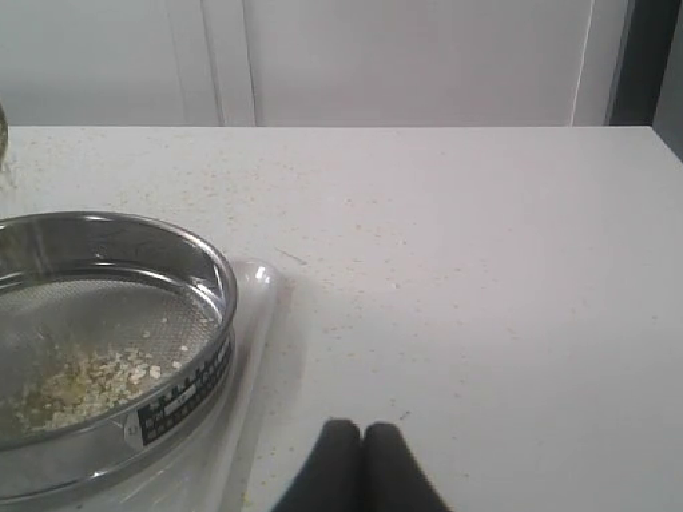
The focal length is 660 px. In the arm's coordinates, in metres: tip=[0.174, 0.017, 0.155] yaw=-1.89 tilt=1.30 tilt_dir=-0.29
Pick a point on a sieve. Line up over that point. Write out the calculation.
Sieve: pixel (191, 388)
Going straight down, the gripper lands: below the picture
Offset right in the picture ~ -0.097 m
Offset up in the picture ~ 0.169 m
Picture right, in the arm's axes = (cos(yaw), sin(yaw)) = (cos(-1.89), sin(-1.89)) = (-0.314, -0.949)
Picture up, in the arm's axes = (-sin(yaw), cos(yaw)) = (0.949, -0.314)
Move = offset right * picture right + offset up * picture up = -0.097 * (-0.314, -0.949) + 0.169 * (0.949, -0.314) = (0.191, 0.039) m
Goal = tip + move = (0.174, 0.017) + (0.191, 0.039) = (0.365, 0.056) m
Distance to move = sqrt(0.191**2 + 0.039**2) = 0.195 m
Lined up before the move (within 0.02 m)? 0.195 >= 0.02, so no
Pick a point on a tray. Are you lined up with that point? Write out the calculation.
Tray: pixel (219, 461)
Going straight down, the gripper lands: below the picture
Offset right in the picture ~ -0.084 m
Offset up in the picture ~ 0.146 m
Picture right, in the arm's axes = (cos(yaw), sin(yaw)) = (cos(-1.89), sin(-1.89)) = (-0.314, -0.949)
Picture up, in the arm's axes = (-sin(yaw), cos(yaw)) = (0.949, -0.314)
Move = offset right * picture right + offset up * picture up = -0.084 * (-0.314, -0.949) + 0.146 * (0.949, -0.314) = (0.165, 0.034) m
Goal = tip + move = (0.174, 0.017) + (0.165, 0.034) = (0.339, 0.051) m
Distance to move = sqrt(0.165**2 + 0.034**2) = 0.168 m
Lined up (within 0.02 m)? 0.168 >= 0.02, so no
